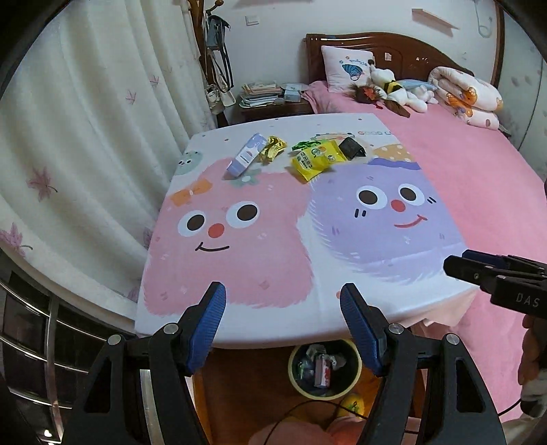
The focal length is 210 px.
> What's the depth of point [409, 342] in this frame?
2.6 inches
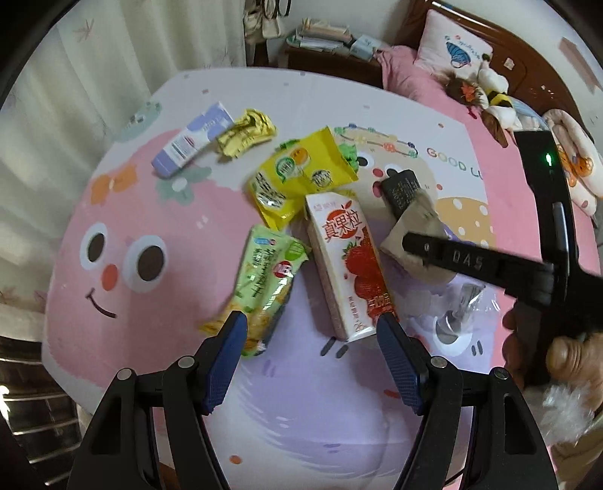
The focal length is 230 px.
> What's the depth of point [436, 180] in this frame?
11.3 inches
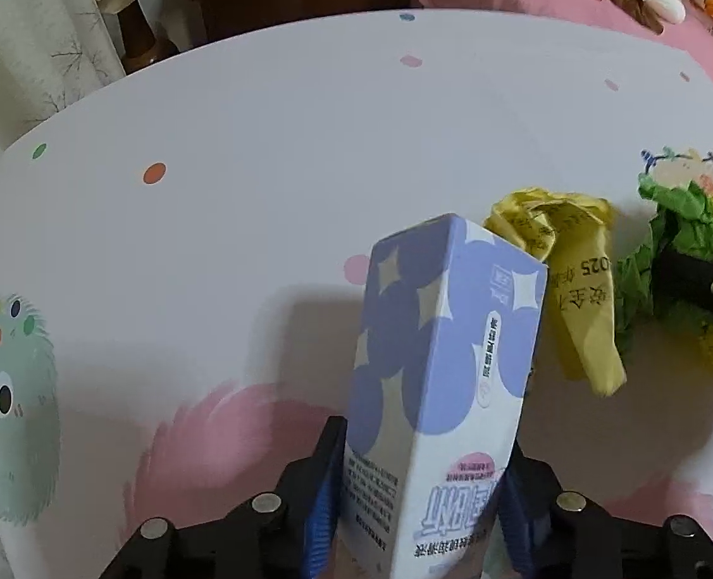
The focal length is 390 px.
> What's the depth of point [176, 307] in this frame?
5.9 inches
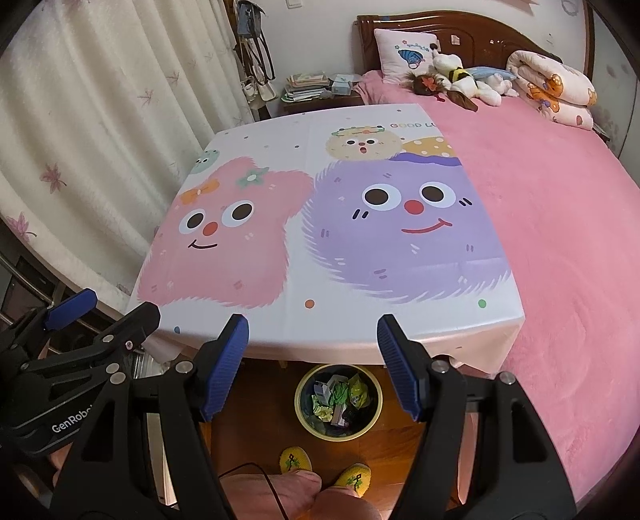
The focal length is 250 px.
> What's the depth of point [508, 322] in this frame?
9.3 inches
